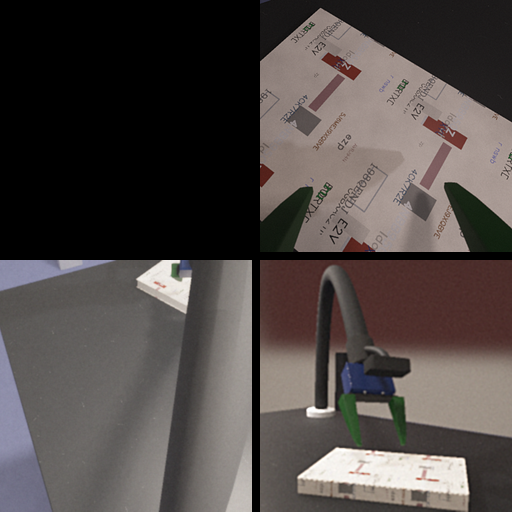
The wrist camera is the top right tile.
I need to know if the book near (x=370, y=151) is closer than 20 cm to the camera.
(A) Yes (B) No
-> (A)
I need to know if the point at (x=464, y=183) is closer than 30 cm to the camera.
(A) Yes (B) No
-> (A)
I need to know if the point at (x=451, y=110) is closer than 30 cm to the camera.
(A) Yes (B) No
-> (A)
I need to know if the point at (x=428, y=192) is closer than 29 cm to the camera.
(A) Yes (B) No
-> (A)
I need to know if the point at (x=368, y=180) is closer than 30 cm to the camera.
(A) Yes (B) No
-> (A)
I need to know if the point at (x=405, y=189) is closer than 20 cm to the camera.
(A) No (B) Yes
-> (B)
